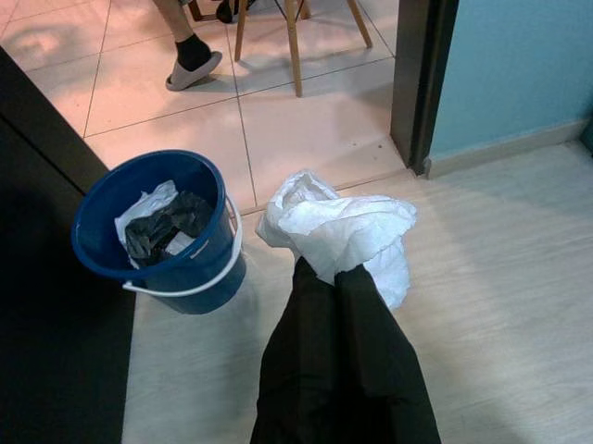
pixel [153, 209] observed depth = 767 millimetres.
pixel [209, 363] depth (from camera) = 801 millimetres.
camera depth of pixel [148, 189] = 809 millimetres.
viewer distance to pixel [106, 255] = 710 millimetres.
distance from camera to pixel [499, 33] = 683 millimetres.
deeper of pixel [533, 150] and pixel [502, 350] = Pixel [533, 150].
